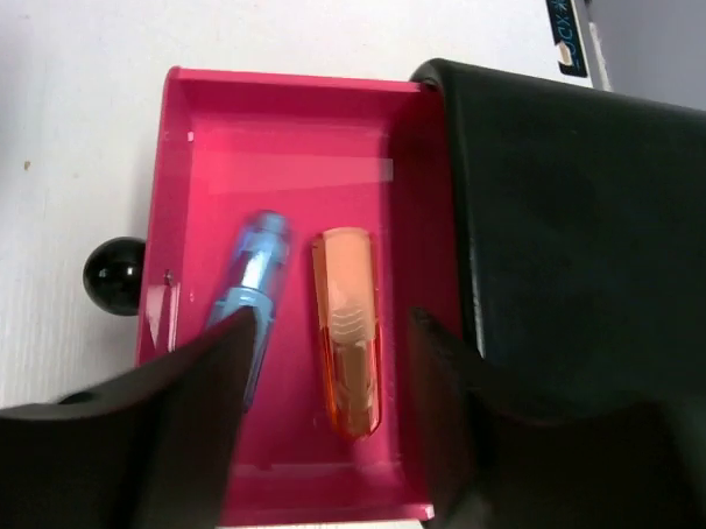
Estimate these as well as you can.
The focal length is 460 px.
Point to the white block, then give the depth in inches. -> no white block in view
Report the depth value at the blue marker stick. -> 6.8 inches
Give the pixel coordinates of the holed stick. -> not in this picture
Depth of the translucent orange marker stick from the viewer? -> 7.2 inches
